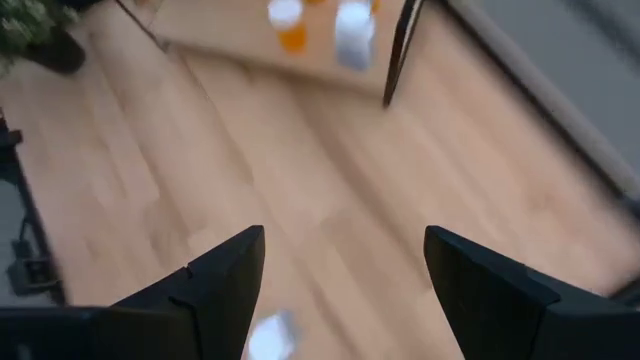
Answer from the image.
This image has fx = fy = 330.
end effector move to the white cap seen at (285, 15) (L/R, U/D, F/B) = Left: 5.2 centimeters / up: 10.9 centimeters / forward: 36.9 centimeters.
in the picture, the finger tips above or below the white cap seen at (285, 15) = Below.
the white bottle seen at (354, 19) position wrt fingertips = Right: 3.3 centimeters / up: 10.0 centimeters / forward: 33.0 centimeters.
